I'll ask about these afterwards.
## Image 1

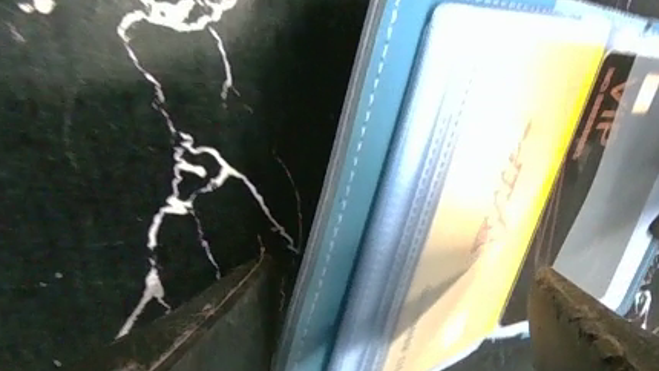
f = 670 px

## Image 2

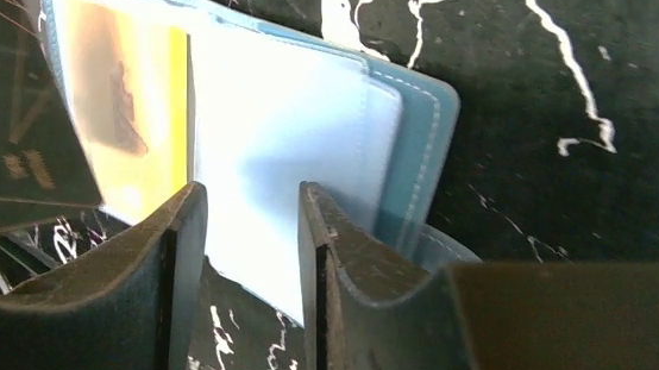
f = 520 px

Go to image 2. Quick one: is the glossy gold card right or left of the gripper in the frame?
left
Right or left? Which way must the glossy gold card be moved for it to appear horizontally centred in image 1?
left
